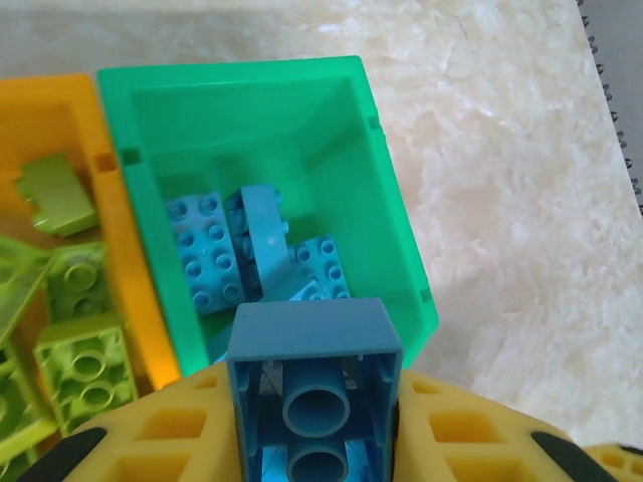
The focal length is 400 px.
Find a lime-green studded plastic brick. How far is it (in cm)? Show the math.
Position in the image: (50, 185)
Edges: (38, 159), (72, 233)
Apparent size = sqrt((72 - 38)**2 + (233 - 159)**2) = 81 px
Actual size ~ 3.5 cm
Distance from the camera = focal length * actual size / apparent size = 400 * 3.5 / 81 = 17.3 cm
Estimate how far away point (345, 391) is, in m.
0.08
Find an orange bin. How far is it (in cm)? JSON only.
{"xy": [50, 114], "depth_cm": 14.8}
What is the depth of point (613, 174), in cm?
40.8
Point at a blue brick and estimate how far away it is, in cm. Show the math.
Position in the image: (315, 366)
Edges: (232, 390), (397, 390)
Apparent size = 397 - 232 = 165 px
Actual size ~ 3.0 cm
Distance from the camera = focal length * actual size / apparent size = 400 * 3.0 / 165 = 7.3 cm
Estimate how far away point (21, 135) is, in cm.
15.6
